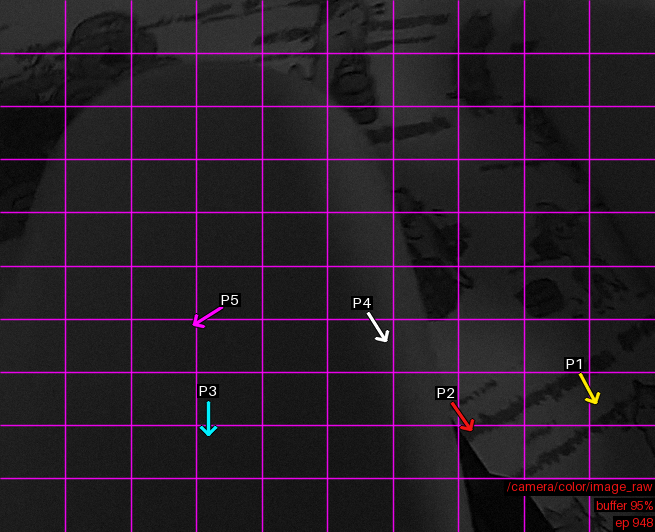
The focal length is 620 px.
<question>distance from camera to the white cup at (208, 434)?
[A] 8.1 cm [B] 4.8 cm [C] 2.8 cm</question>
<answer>[A] 8.1 cm</answer>
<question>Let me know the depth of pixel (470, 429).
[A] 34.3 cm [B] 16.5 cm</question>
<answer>[B] 16.5 cm</answer>
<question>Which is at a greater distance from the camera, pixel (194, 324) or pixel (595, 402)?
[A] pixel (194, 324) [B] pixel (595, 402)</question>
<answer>[B] pixel (595, 402)</answer>
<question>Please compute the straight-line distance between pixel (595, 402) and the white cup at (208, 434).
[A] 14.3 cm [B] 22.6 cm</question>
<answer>[A] 14.3 cm</answer>
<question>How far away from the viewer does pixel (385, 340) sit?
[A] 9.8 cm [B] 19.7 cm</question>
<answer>[A] 9.8 cm</answer>
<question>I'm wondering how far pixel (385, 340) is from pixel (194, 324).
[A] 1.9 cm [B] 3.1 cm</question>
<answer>[B] 3.1 cm</answer>
